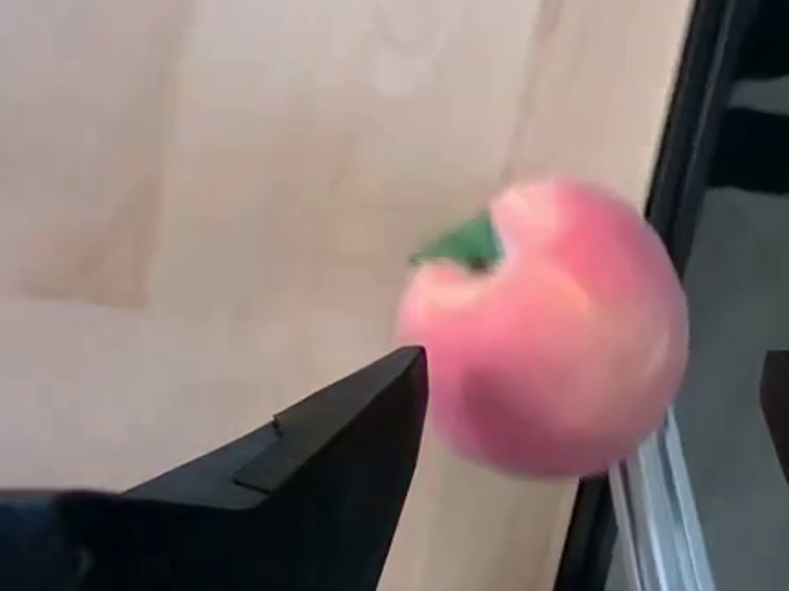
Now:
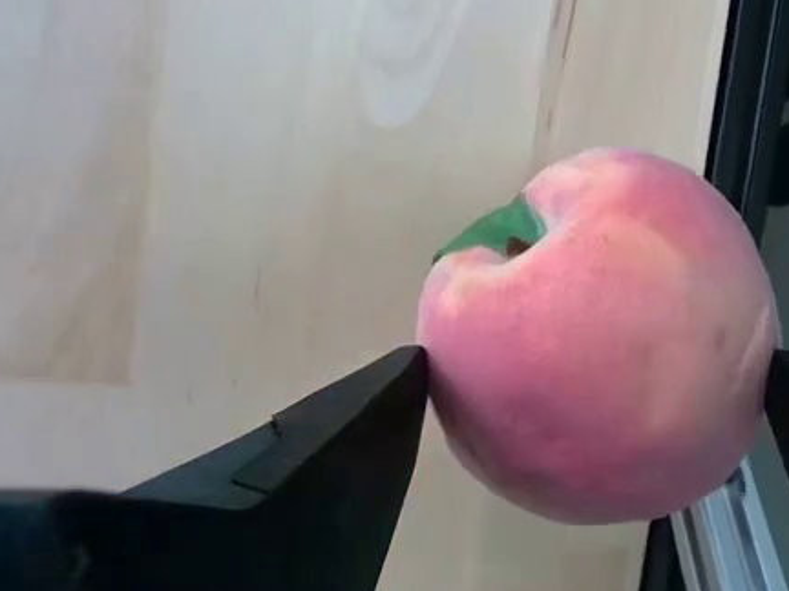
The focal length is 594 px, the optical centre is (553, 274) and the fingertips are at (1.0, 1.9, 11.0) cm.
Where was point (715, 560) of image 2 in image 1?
[642, 499]
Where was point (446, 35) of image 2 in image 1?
[447, 27]
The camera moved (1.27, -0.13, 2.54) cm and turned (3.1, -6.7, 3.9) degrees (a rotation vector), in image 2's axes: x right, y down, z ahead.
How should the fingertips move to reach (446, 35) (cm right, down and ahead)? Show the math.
Same point in image 1: (447, 27)
Lens distortion: small
With the camera's turn undone = (447, 27) rotated by (-3.1, 6.7, -3.9) degrees = (504, 72)
Disparity in x = 504 - 446 = 58 px
Pixels from centre = 504 - 553 = -49 px
Depth = (focal length · move right - pixels from centre · move ahead) / disparity = (594 · 1.27 - (-49) · 2.54) / 58 = (754.38 - (-124.46)) / 58 = 878.84 / 58 = 15.2 cm
Right of the camera = (x - centre x) · depth / focal length = (446 - 553) · 15.2 / 594 = -2.7 cm
Down from the camera = (y - centre y) · depth / focal length = (35 - 274) · 15.2 / 594 = -6.1 cm
From the fingertips = (right, down, depth) - fingertips = (-2.7, -6.1, 15.2) - (1.0, 1.9, 11.0) = (-3.7, -8.0, 4.2) cm
Is that point where the fingertips would close? no
